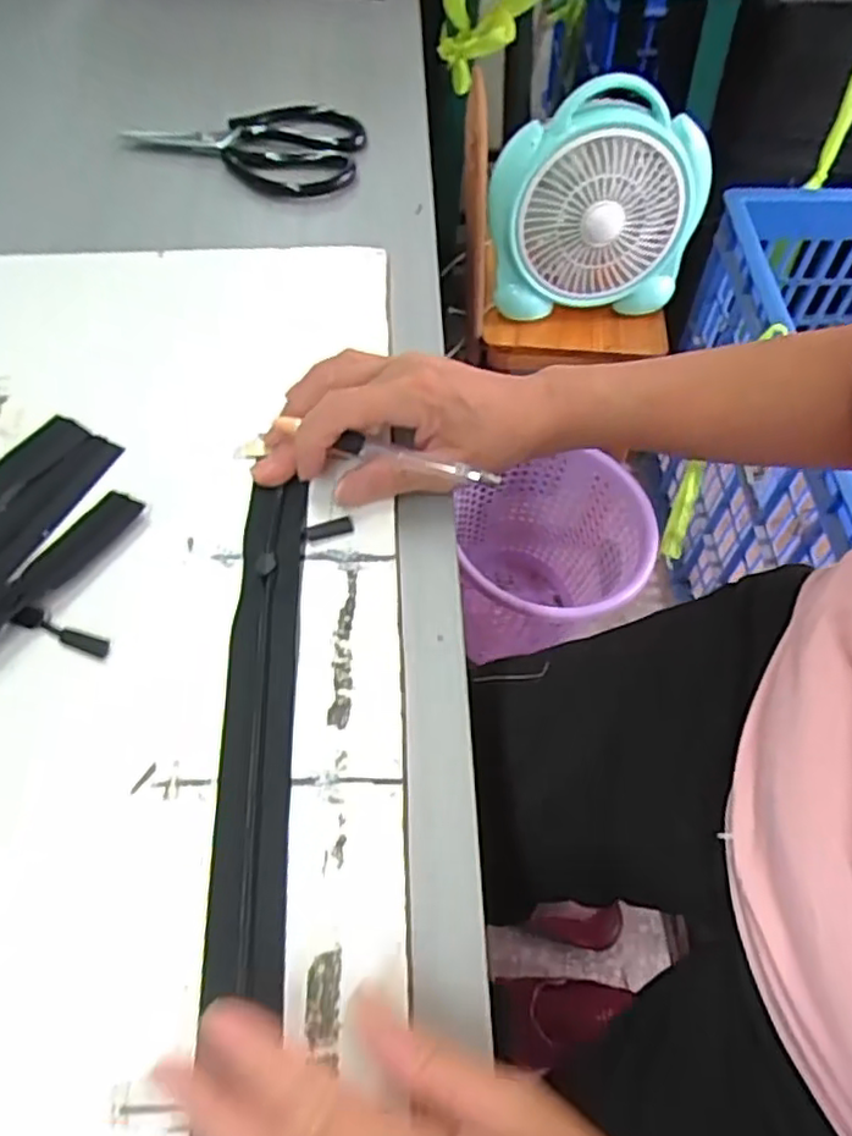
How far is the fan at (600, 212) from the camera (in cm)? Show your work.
Edges: (620, 72), (620, 315)
Actual size parallel to the image plane ≈ 27.9 cm
Size in the image = 315 - 72 = 243 px
Focal length ≈ 760 px
Depth = focal length · actual size / size in the image = 760 · 27.9 / 243 = 87.3 cm
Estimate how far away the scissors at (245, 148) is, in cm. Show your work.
Edges: (123, 142), (367, 142)
Actual size parallel to the image plane ≈ 18.8 cm
Size in the image = 367 - 123 = 244 px
Depth = focal length · actual size / size in the image = 760 · 18.8 / 244 = 58.6 cm
